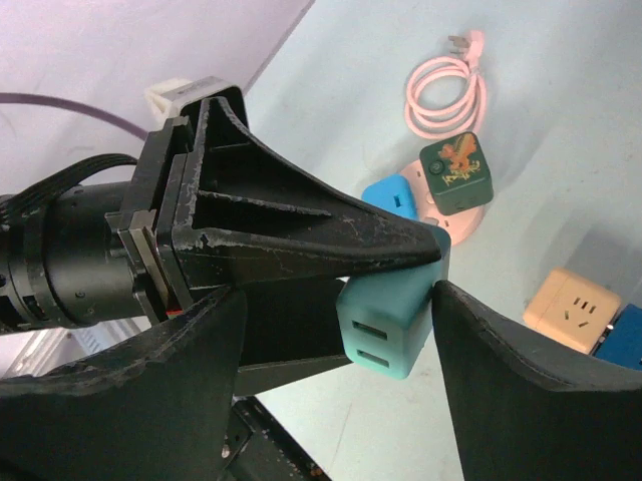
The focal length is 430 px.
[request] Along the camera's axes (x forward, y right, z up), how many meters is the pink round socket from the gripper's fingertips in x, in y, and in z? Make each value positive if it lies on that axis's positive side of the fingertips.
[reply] (0.295, 0.126, 0.036)
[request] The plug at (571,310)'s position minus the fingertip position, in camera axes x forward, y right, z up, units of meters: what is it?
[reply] (0.202, 0.190, -0.039)
